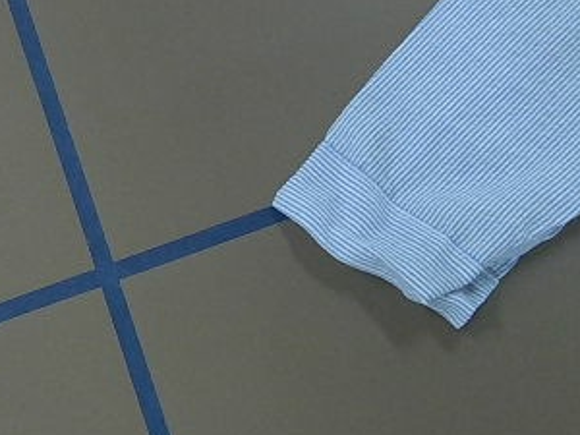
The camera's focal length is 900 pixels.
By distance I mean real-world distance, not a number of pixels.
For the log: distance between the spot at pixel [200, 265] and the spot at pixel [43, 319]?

About 3.3 in.

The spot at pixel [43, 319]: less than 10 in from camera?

No.

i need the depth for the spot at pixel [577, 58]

About 19.0 in.

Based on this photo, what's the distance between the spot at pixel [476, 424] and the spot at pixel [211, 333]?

About 5.4 in.

